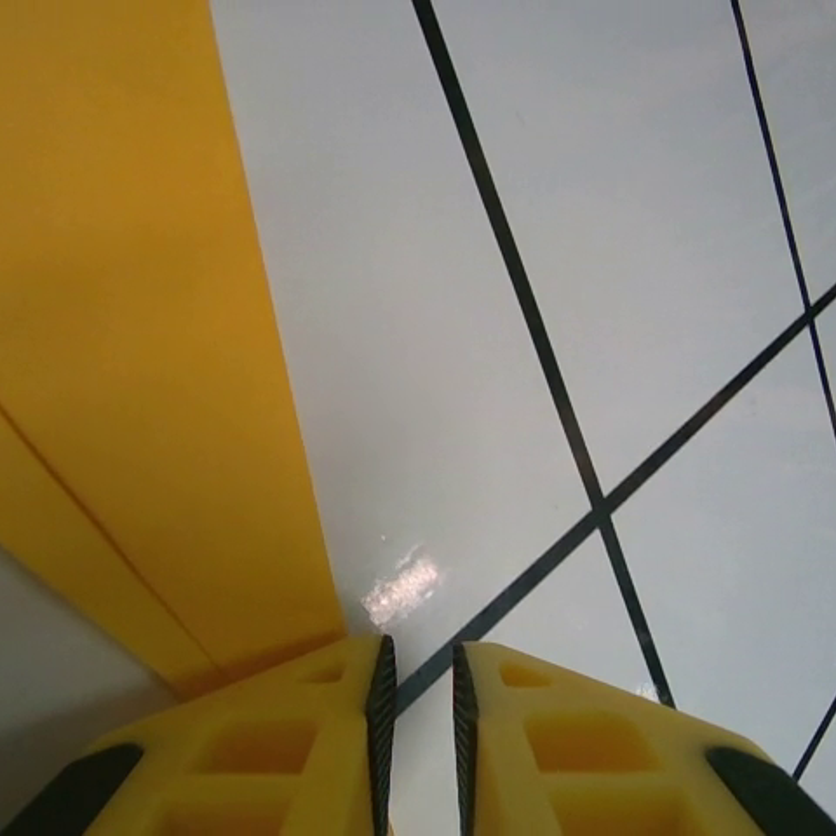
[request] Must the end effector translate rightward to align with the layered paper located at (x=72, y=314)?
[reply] No
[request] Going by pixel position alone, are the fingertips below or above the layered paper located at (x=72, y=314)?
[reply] Below
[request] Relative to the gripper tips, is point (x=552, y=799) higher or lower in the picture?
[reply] Lower
